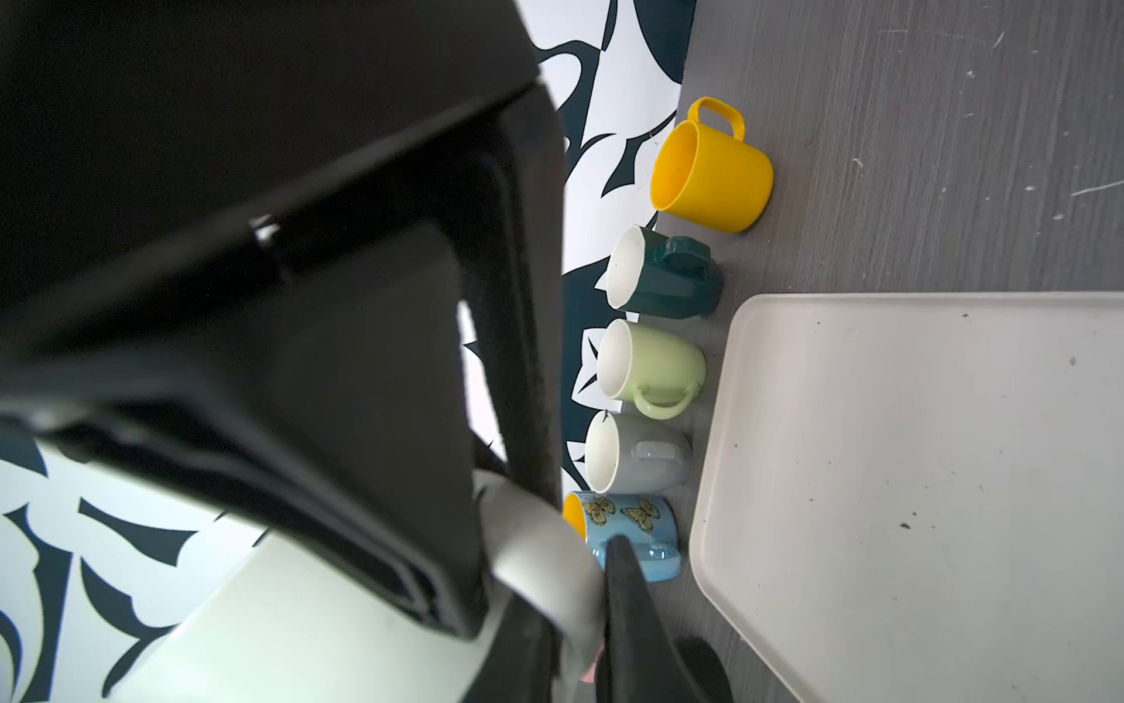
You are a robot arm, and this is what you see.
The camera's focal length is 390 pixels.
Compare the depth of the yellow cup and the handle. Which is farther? the yellow cup
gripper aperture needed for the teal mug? 7.9 cm
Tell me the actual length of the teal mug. 12.8 cm
